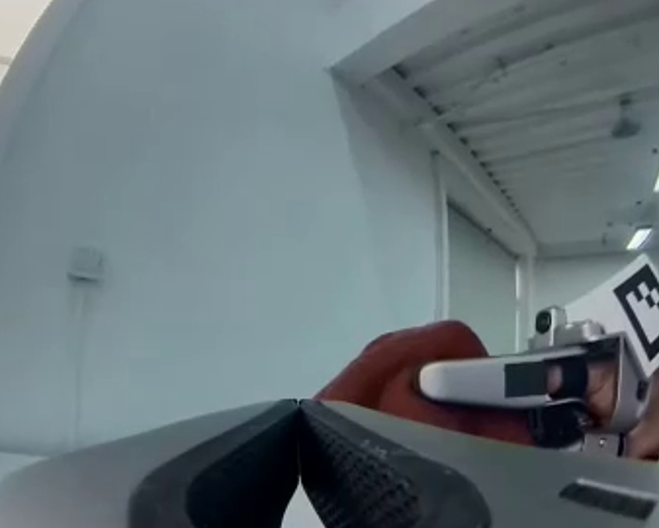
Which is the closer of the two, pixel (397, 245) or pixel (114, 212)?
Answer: Pixel (114, 212), it seems.
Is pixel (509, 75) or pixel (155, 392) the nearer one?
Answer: Pixel (155, 392), it seems.
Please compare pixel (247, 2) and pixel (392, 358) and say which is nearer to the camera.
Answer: pixel (392, 358)
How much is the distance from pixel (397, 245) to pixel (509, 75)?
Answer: Around 1266 mm, point to point.
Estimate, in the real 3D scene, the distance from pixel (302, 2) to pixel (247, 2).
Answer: Approximately 409 mm.
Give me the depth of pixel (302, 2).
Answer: 1263 mm from the camera.
